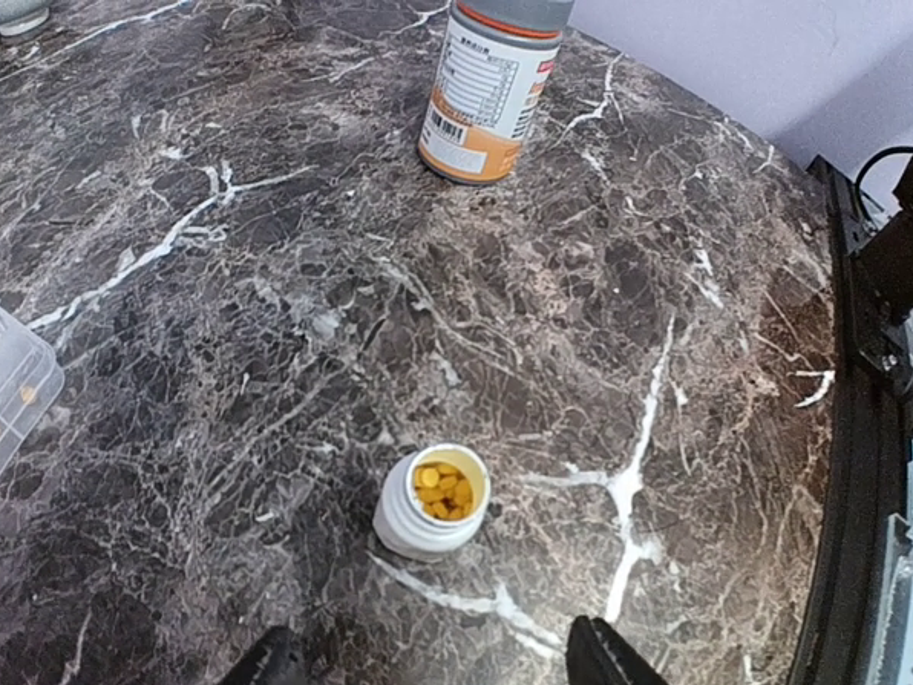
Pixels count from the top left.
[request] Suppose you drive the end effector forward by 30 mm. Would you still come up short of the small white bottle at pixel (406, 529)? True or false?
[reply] true
